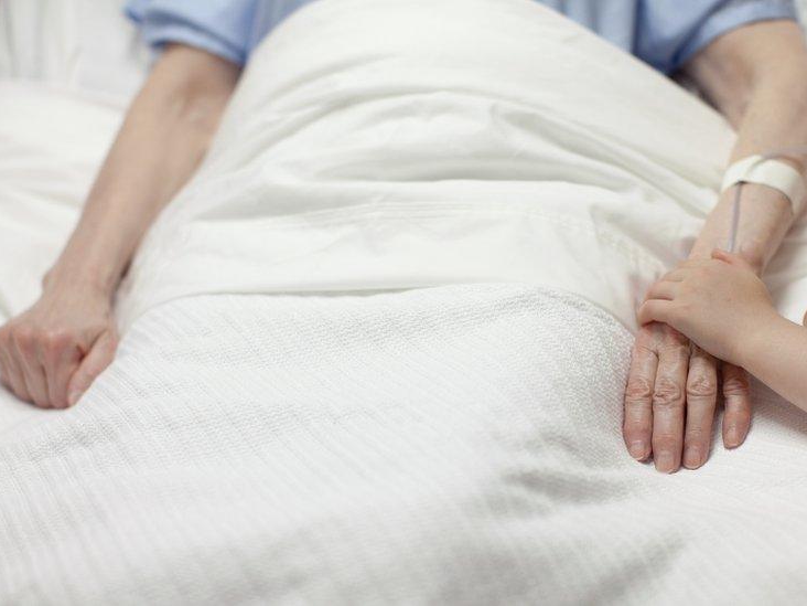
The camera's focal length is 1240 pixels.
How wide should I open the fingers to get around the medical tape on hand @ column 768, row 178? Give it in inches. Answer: About 1.0 in, judging by the image.
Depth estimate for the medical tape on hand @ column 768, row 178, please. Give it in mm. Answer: About 1152 mm.
